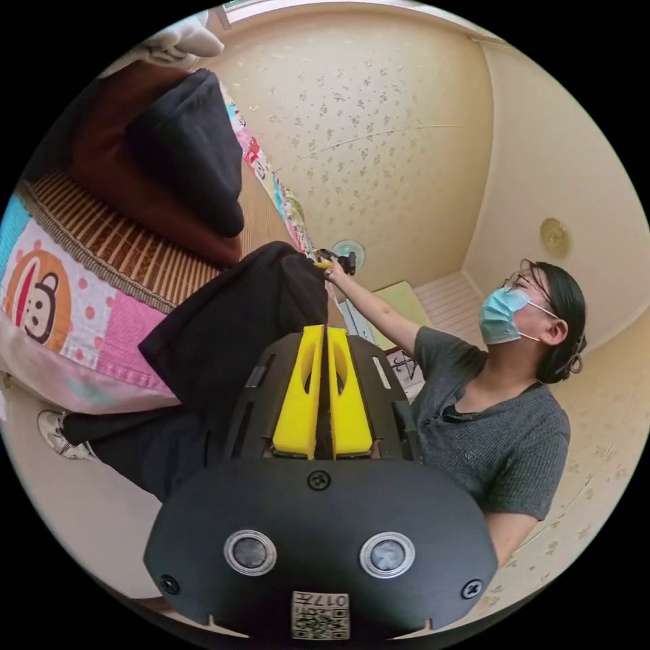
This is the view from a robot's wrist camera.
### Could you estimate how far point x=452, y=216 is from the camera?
6.4 ft

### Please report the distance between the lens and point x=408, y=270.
9.1 ft

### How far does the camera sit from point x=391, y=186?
5.0 ft

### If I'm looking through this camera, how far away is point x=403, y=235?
7.0 ft

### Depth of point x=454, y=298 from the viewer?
9.8 ft

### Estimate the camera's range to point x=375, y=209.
5.7 ft

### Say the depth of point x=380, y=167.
4.4 ft

